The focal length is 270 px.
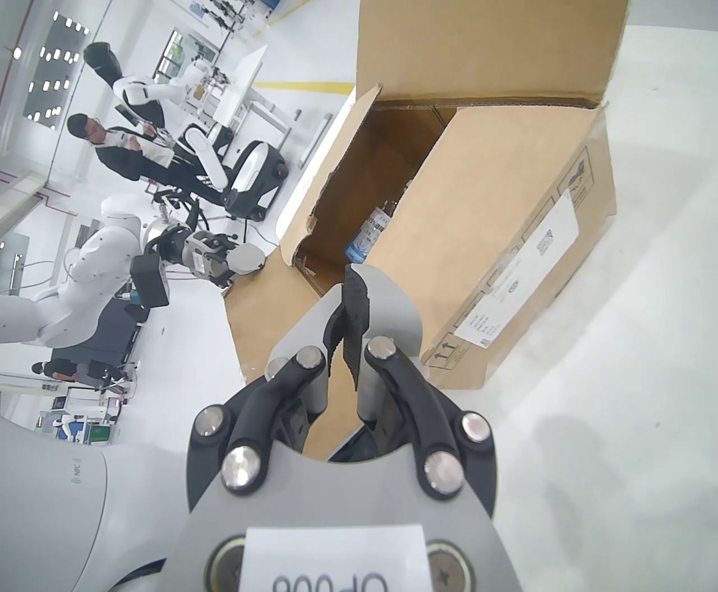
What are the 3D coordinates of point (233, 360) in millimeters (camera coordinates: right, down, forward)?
(-905, 579, 2092)

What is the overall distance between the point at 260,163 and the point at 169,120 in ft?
2.301

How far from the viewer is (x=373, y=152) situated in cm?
41.9

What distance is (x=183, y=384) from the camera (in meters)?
2.633

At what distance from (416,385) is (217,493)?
0.173 ft

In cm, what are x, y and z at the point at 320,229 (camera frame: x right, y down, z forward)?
(-4.7, -9.4, 44.3)

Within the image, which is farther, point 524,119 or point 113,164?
point 113,164

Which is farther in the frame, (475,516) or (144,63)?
(144,63)

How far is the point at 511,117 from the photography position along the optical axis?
0.631 feet

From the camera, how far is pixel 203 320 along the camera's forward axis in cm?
272.9

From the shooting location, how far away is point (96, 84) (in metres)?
4.031

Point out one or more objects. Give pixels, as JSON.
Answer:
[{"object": "clear bottle", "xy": [366, 235]}]

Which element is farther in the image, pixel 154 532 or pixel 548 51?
pixel 154 532

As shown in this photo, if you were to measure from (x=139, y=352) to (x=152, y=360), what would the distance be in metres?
0.831

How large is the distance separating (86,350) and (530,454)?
5.306 metres

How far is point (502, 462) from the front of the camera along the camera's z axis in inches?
10.72

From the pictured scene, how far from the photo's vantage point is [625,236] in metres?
0.242

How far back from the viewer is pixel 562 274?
9.84 inches
